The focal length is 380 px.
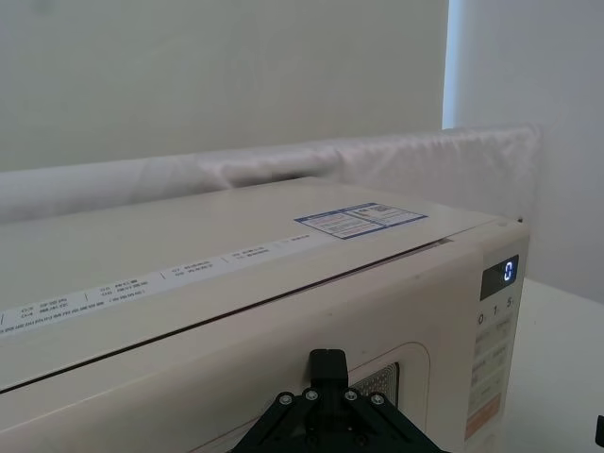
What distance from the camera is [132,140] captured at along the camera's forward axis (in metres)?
0.496

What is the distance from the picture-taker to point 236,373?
6.27 inches

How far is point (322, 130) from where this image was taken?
0.675 meters

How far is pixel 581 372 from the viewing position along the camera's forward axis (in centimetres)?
50.7

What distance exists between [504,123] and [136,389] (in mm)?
884

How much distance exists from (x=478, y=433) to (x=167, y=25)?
1.888 feet

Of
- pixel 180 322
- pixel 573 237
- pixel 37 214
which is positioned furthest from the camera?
pixel 573 237

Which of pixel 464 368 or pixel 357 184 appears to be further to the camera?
pixel 357 184

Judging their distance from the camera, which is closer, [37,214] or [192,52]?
[37,214]

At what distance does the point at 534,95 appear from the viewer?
76.7 cm

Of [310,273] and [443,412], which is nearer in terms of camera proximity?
[310,273]

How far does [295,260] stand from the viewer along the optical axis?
22.6 centimetres

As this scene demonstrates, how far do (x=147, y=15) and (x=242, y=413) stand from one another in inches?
19.58

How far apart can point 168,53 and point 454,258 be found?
0.456 meters

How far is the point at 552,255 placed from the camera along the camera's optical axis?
80.8cm

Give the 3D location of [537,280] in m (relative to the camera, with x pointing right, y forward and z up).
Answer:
(0.529, 0.847, -0.124)

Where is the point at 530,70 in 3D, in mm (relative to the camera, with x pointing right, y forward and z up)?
(463, 761, 321)

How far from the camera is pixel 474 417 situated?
0.987ft

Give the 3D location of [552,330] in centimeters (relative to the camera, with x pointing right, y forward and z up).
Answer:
(40.1, 60.2, -16.9)

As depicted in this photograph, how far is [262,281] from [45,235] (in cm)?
20.7

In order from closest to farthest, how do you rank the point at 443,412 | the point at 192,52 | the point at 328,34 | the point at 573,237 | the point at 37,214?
the point at 443,412 < the point at 37,214 < the point at 192,52 < the point at 328,34 < the point at 573,237

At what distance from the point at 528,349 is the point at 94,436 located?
23.35 inches

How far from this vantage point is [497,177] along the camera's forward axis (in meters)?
0.764
